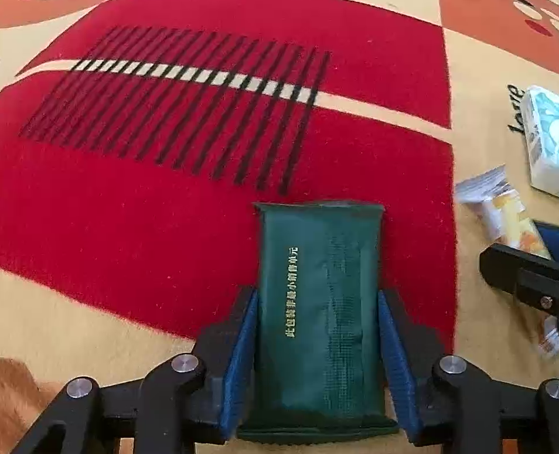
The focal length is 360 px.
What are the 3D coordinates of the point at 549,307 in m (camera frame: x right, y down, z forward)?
(0.090, 0.029, 0.095)

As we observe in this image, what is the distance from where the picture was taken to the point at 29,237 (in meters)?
0.131

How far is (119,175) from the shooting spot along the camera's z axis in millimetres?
148

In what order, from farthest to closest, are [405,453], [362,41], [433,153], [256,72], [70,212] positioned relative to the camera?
1. [362,41]
2. [256,72]
3. [433,153]
4. [70,212]
5. [405,453]

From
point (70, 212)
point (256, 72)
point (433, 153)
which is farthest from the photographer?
point (256, 72)

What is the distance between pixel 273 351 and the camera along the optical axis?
106mm

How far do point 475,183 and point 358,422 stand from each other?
0.108 meters

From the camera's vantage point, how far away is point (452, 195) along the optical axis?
0.499ft

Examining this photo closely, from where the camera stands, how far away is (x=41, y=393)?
0.102 meters

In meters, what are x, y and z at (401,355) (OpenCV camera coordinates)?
(0.030, 0.032, 0.082)

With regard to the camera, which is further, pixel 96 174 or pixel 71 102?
pixel 71 102

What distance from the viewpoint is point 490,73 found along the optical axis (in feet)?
0.671

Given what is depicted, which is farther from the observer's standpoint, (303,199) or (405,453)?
(303,199)

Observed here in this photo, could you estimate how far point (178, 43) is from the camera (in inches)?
7.74

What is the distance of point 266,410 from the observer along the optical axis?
10.0 centimetres

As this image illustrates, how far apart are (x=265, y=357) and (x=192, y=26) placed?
0.206 meters

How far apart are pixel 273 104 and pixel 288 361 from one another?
0.122 metres

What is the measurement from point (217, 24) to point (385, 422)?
235 mm

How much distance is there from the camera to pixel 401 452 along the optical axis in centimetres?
10.0

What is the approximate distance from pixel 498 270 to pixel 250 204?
103mm

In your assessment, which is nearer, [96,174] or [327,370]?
[327,370]

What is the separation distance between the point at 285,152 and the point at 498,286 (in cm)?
10.8

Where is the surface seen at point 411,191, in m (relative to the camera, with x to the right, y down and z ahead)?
(0.058, -0.015, 0.152)
